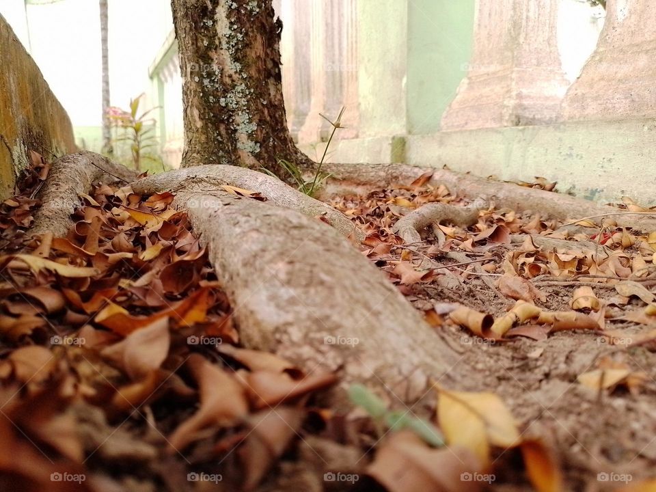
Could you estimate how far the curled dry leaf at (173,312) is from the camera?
I'd estimate 41.6 centimeters.
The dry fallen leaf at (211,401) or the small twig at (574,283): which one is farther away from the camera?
The small twig is deeper.
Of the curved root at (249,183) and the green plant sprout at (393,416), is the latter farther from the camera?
No
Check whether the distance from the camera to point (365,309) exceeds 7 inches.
Yes
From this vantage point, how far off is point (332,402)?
Estimated at 37.1 centimeters.
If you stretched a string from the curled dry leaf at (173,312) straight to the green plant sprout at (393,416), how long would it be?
The distance is about 17.5 centimeters.
